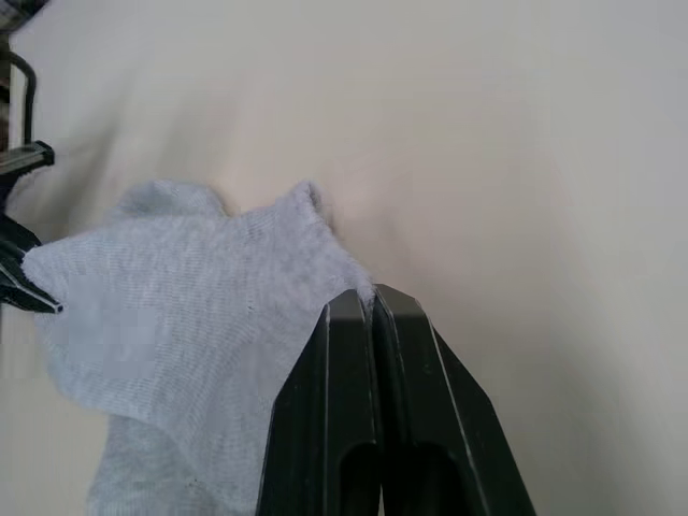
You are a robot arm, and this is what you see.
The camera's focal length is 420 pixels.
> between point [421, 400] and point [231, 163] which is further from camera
Point [231, 163].
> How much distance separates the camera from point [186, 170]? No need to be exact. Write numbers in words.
Twenty-three centimetres.
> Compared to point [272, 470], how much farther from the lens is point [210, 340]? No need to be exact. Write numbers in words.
Seven centimetres.
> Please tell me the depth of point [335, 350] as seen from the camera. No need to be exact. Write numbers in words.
Seven centimetres.
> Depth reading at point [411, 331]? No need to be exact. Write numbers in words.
Seven centimetres.
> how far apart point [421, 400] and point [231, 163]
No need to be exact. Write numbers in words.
Seventeen centimetres.
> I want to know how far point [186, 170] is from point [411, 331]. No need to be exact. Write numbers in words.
Nineteen centimetres.
